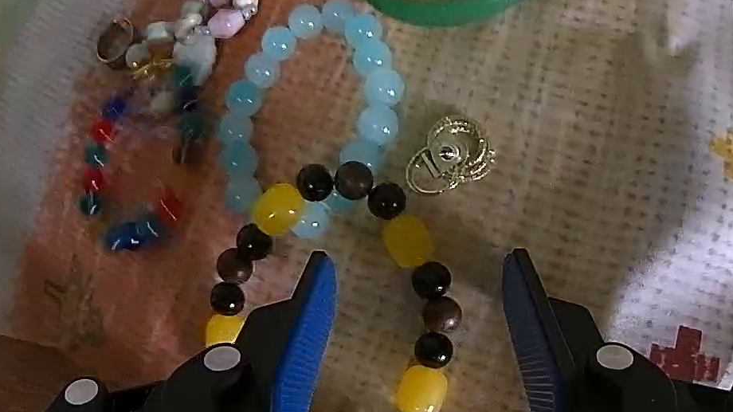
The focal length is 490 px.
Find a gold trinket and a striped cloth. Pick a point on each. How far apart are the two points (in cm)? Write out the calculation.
Gold trinket: pixel (453, 157), depth ≈ 13.4 cm
Striped cloth: pixel (708, 41), depth ≈ 12.9 cm
Offset across the image ≈ 8.6 cm
Depth offset = 13.4 − 12.9 = 0.5 cm
Straight-line distance = √(offset across the image² + depth offset²) = √(8.6² + 0.5²) = 8.6 cm
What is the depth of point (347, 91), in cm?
14.6
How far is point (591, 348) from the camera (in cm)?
7.9
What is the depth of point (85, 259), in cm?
14.5
